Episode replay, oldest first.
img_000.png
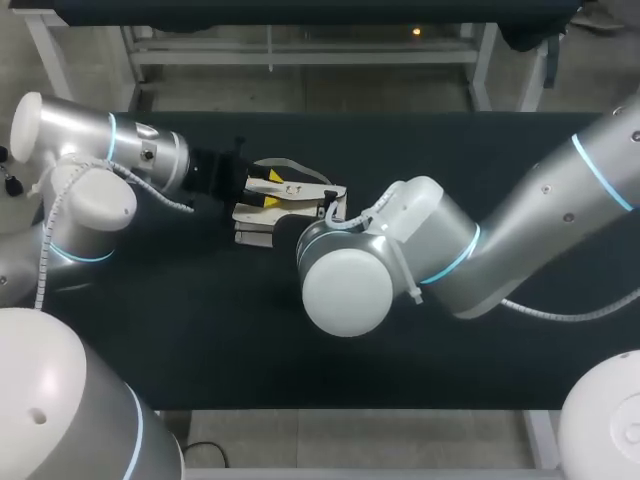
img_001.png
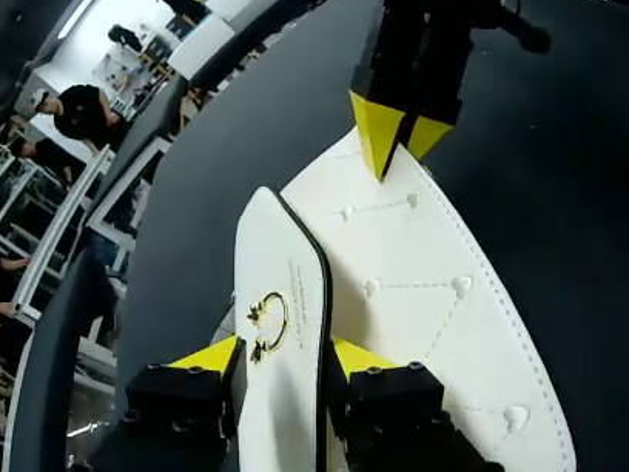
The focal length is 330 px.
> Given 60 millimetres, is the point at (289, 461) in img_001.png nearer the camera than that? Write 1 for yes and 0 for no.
0
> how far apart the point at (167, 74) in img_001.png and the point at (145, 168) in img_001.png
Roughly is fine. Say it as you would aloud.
Four thousand three hundred thirty-nine millimetres.
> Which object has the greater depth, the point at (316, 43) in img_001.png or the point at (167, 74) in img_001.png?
The point at (167, 74) in img_001.png.
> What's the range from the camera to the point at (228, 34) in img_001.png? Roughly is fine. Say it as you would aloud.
One thousand three hundred twenty-eight millimetres.
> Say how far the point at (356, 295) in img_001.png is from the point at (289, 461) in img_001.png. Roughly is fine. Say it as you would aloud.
Seventy-four millimetres.
